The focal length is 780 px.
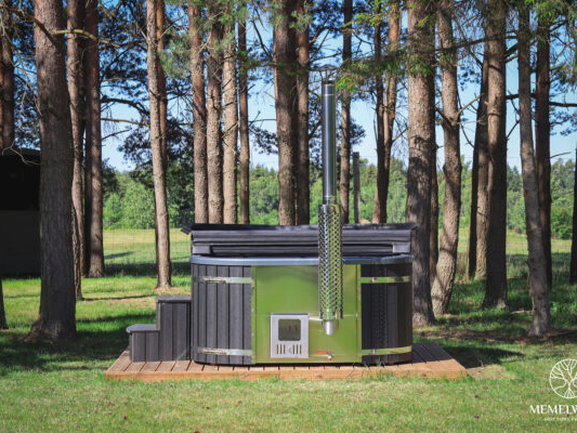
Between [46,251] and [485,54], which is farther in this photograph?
[485,54]

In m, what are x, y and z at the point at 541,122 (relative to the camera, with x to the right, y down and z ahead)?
(5.39, -1.99, 16.46)

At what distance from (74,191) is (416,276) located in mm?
11057

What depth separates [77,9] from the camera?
1953cm

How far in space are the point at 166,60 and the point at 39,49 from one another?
20.0 ft

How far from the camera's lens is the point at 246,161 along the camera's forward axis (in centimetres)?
2312

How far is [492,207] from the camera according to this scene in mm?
13316

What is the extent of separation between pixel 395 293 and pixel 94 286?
1299 centimetres

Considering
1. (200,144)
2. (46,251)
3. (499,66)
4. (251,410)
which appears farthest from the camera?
(200,144)

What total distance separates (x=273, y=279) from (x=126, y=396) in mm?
1609

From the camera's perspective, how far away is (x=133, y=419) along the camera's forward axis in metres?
5.60

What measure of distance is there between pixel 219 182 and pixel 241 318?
10.2 metres

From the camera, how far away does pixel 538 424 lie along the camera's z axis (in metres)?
5.47

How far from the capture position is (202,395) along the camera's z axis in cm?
629

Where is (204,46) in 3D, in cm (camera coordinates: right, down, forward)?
(-147, -298, 1356)

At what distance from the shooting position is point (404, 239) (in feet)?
24.0

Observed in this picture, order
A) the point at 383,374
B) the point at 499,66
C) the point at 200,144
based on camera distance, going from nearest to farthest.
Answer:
the point at 383,374, the point at 499,66, the point at 200,144

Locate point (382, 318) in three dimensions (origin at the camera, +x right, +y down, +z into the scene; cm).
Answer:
(86, 94, 709)

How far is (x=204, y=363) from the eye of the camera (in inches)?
285

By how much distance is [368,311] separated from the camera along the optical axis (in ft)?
23.1

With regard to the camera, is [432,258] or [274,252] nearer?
[274,252]

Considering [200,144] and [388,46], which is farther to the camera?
[200,144]

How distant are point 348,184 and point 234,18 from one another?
38.3ft
